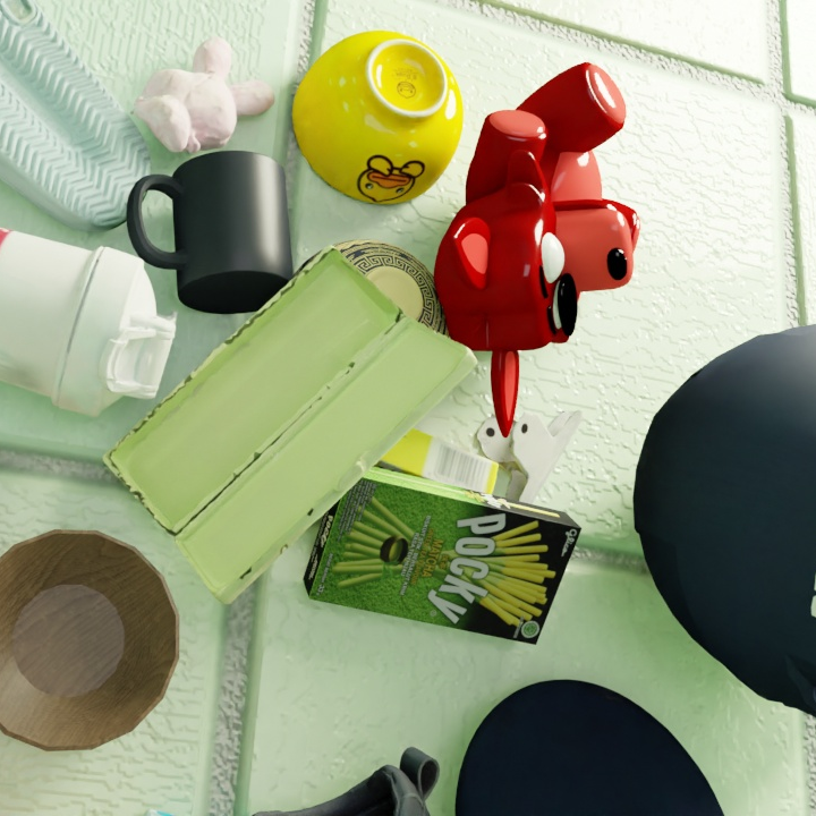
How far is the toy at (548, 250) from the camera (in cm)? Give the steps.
Opposite edges: (617, 86), (496, 422)
Real size ≈ 22.5 cm
Size in the image = sqrt((617 - 496)^2 + (422 - 86)^2) = 357 px
Focal length ≈ 1040 px
Depth = focal length * real size / size in the image = 1040 * 22.5 / 357 = 65.5 cm
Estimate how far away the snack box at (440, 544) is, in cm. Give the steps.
Opposite edges: (319, 527), (558, 585)
Real size ≈ 14.7 cm
Size in the image = sqrt((558 - 319)^2 + (585 - 527)^2) = 246 px
Depth = focal length * real size / size in the image = 1040 * 14.7 / 246 = 62.1 cm
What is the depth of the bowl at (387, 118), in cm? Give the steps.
Opposite edges: (377, 30), (377, 203)
Real size ≈ 11.7 cm
Size in the image = 203 - 30 = 173 px
Depth = focal length * real size / size in the image = 1040 * 11.7 / 173 = 70.3 cm
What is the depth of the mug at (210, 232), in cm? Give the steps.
Opposite edges: (127, 232), (291, 232)
Real size ≈ 9.9 cm
Size in the image = 291 - 127 = 164 px
Depth = focal length * real size / size in the image = 1040 * 9.9 / 164 = 62.8 cm
